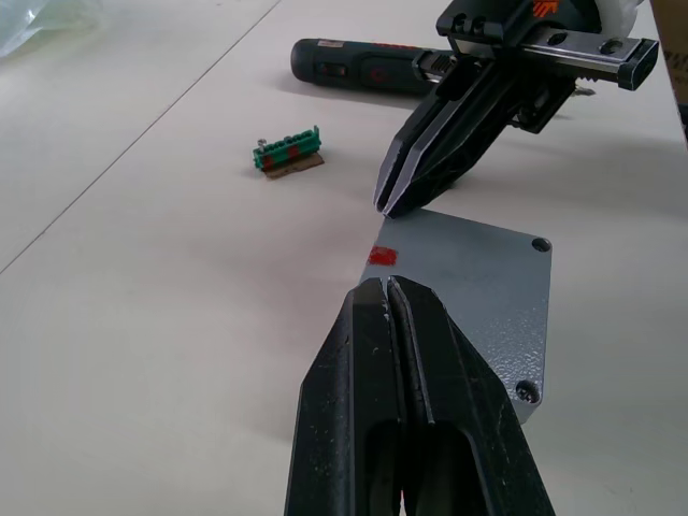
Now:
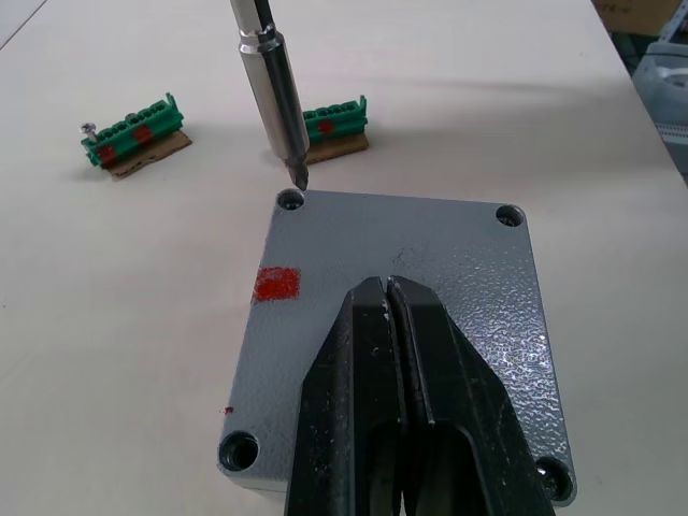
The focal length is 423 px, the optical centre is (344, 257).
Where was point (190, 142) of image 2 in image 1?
[323, 162]
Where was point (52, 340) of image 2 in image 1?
[219, 275]
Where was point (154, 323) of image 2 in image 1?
[284, 278]
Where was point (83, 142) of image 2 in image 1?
[254, 151]
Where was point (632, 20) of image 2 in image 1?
out of view
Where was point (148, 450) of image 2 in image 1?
[272, 353]
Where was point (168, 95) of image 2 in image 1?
[315, 127]
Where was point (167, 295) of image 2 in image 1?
[295, 262]
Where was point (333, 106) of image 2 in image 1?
hidden
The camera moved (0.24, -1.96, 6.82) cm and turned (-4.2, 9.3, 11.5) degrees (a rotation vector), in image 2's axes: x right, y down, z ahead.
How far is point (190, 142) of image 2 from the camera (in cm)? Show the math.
Same point in image 1: (323, 162)
Lens distortion: small
With the camera's turn undone = (323, 162) rotated by (4.2, -9.3, -11.5) degrees = (230, 140)
Disparity in x = 230 - 190 = 40 px
Pixels from centre = 230 - 344 = -114 px
Depth = (focal length × move right - pixels from centre × move ahead) / disparity = (423 × 0.24 - (-114) × 6.82) / 40 = (101.52 - (-777.48)) / 40 = 879 / 40 = 22.0 cm
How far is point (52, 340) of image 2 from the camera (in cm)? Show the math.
Same point in image 1: (219, 275)
Lens distortion: small
With the camera's turn undone = (219, 275) rotated by (4.2, -9.3, -11.5) degrees = (144, 278)
Disparity in x = 144 - 52 = 92 px
Pixels from centre = 144 - 344 = -200 px
Depth = (focal length × move right - pixels from centre × move ahead) / disparity = (423 × 0.24 - (-200) × 6.82) / 92 = (101.52 - (-1364)) / 92 = 1465.52 / 92 = 15.9 cm
